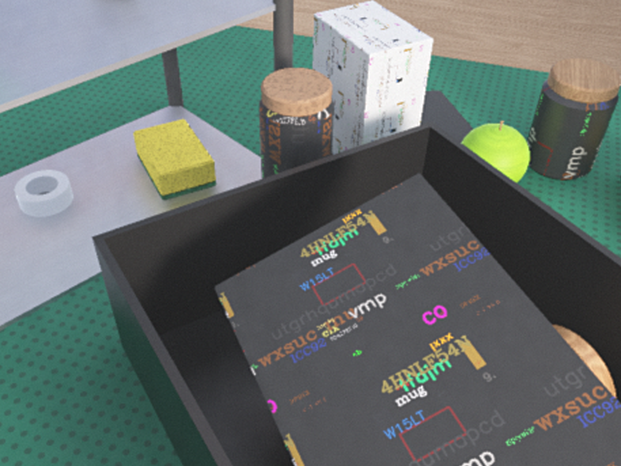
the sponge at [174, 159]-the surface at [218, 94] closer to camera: The sponge at [174, 159].
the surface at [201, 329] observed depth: 54.4 cm.
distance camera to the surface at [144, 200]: 67.0 cm.
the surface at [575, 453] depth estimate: 31.6 cm.
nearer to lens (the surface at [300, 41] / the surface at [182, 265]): The surface at [182, 265].
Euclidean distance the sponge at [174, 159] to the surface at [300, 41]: 37.7 cm.
